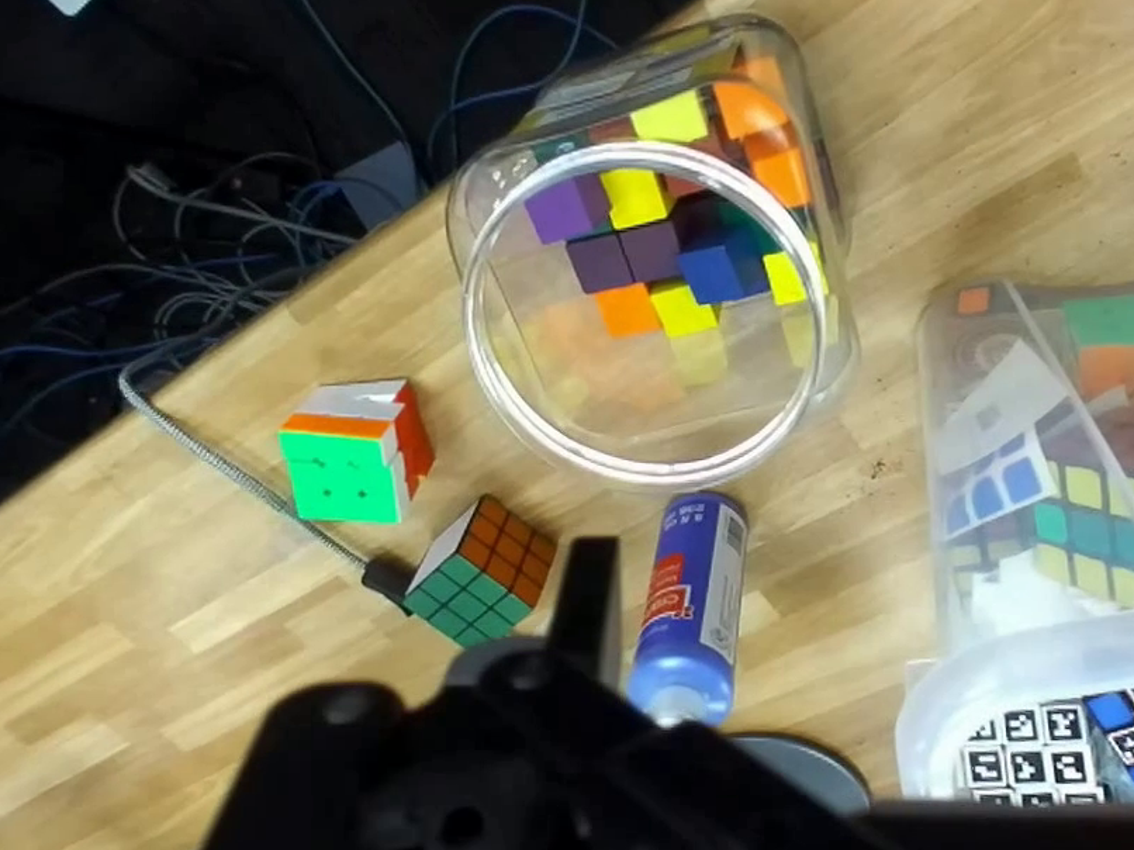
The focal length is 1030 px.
| object width the bright green-faced cube near (343, 479) | 6 cm. |
| viewer distance to the bottle near (681, 676) | 47 cm. |
